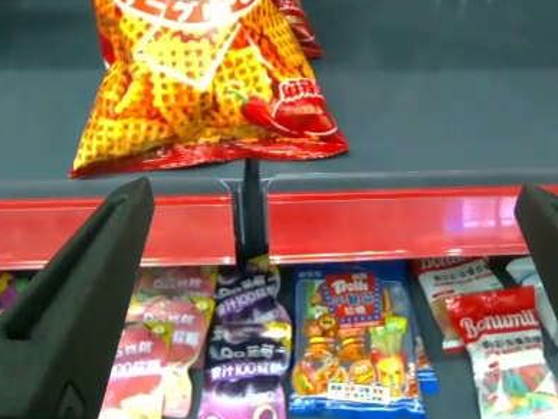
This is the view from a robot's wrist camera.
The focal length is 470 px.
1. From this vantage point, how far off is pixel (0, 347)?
From where the picture was taken, pixel (0, 347) is about 74 millimeters away.
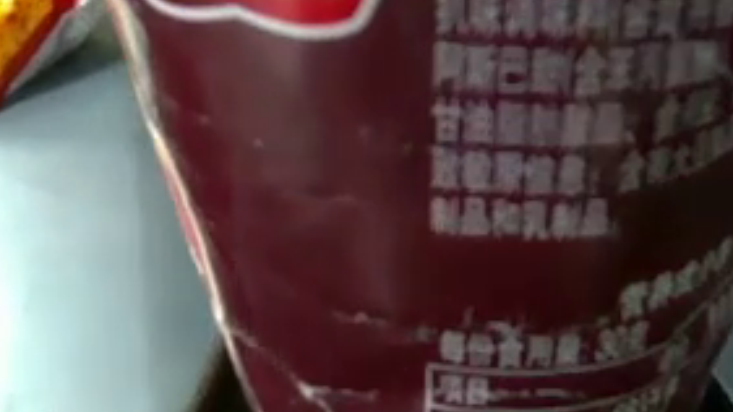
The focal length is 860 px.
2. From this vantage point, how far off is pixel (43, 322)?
From where the picture was taken, pixel (43, 322) is about 310 millimeters away.
